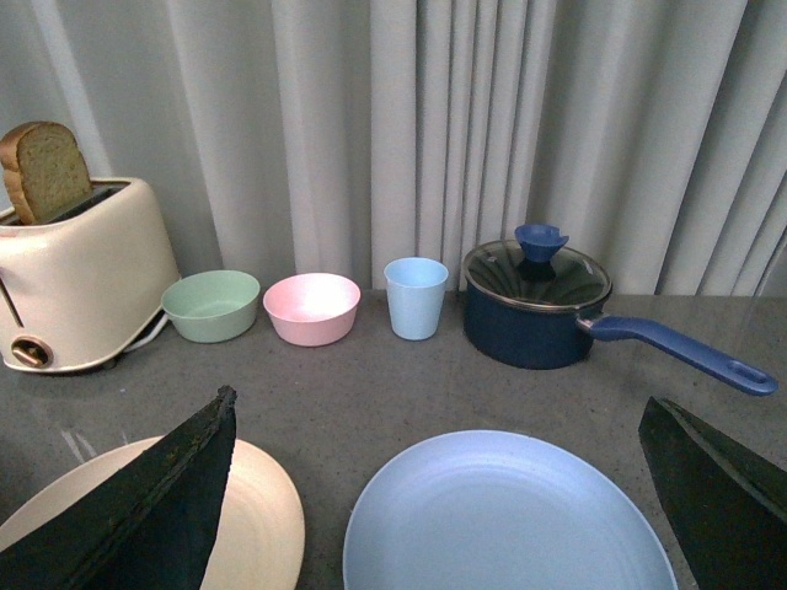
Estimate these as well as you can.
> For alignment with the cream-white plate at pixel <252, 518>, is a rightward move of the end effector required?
Nope
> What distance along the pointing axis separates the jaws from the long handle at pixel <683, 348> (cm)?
Roughly 28.6cm
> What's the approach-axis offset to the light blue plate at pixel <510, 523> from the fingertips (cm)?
Roughly 16.8cm
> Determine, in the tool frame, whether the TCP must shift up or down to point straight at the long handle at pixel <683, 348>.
Down
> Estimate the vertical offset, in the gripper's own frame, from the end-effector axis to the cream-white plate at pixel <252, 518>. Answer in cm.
Down by 26.3cm
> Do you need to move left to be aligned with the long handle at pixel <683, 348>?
Nope
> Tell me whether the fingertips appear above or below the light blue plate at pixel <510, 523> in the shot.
Above
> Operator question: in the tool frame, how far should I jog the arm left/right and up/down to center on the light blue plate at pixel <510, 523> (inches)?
Right by 3.3in and down by 10.7in
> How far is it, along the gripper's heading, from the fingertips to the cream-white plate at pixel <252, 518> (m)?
Roughly 0.164m
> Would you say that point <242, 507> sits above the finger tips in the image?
Nope
